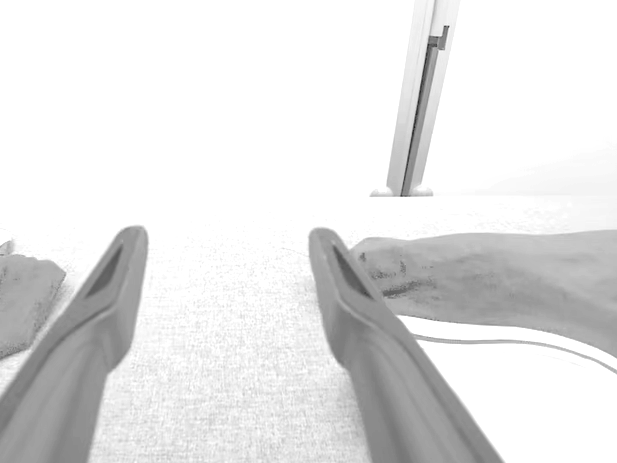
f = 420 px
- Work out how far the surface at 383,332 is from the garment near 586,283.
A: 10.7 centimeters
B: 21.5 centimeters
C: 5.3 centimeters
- B
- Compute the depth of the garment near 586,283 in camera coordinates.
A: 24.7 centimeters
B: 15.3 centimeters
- A
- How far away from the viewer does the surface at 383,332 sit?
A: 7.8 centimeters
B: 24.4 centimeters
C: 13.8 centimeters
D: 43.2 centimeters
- A
